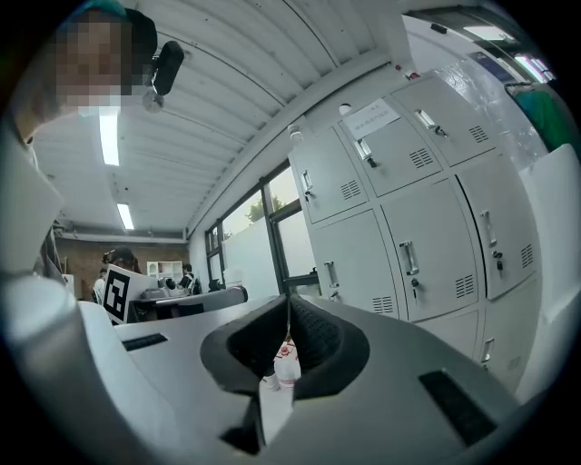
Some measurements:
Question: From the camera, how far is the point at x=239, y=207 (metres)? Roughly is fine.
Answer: 2.44 metres

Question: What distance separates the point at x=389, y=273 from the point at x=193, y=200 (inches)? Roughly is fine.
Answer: 120 inches

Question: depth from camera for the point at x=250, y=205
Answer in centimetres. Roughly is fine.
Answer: 222 centimetres

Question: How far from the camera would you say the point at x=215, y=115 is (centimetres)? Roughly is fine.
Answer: 107 centimetres

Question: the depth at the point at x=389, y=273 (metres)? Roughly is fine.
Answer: 0.39 metres

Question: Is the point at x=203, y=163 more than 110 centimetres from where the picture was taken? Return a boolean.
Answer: true

